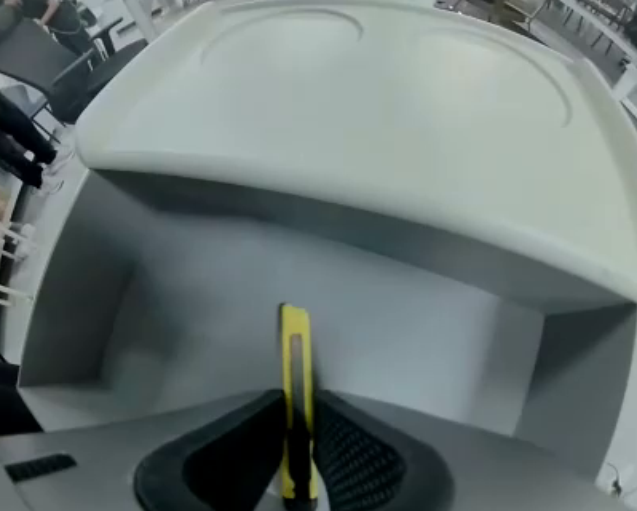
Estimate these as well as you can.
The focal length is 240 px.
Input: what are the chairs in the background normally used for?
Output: They're normally used for sitting on.
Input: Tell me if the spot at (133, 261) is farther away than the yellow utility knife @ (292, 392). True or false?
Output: True
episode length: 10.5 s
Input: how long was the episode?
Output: The episode was 10.5 s long.
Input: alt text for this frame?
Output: A gripper holds a yellow utility knife in front of an open, pale compartment.
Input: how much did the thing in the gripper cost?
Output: Can't tell from the photo.
